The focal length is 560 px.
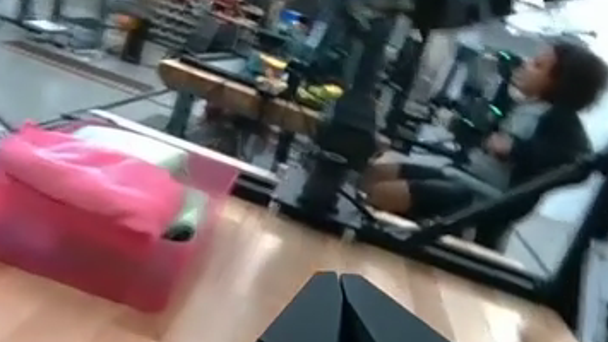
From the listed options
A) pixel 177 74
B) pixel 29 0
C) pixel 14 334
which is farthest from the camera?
pixel 29 0

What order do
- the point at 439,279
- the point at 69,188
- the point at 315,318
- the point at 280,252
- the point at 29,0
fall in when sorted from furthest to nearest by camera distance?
the point at 29,0 > the point at 439,279 > the point at 280,252 > the point at 69,188 > the point at 315,318

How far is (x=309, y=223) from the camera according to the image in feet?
2.46

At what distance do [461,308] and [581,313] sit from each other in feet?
0.62

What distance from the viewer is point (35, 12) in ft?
17.29

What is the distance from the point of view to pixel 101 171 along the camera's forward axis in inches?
17.07

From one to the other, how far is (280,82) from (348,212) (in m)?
1.32

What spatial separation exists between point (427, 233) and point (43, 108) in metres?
3.61

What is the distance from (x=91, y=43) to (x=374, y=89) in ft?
16.98

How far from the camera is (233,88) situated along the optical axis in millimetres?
1821

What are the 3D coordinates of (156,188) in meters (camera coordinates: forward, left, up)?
(0.442, 0.118, -0.015)

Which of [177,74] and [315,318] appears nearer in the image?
[315,318]

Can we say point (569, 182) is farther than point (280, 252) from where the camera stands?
Yes

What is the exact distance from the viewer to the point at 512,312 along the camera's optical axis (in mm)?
697

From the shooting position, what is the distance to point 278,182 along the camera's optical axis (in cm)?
82.8

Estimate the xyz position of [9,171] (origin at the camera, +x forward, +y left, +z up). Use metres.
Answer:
(0.403, 0.216, -0.001)

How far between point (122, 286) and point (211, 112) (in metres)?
1.72

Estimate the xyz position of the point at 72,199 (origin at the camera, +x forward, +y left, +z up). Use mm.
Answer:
(405, 170, -21)

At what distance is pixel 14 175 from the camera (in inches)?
15.86

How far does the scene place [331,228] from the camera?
747 millimetres

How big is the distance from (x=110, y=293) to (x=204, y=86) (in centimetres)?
145.9

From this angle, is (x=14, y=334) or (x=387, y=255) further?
(x=387, y=255)

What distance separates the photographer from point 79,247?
0.42 m
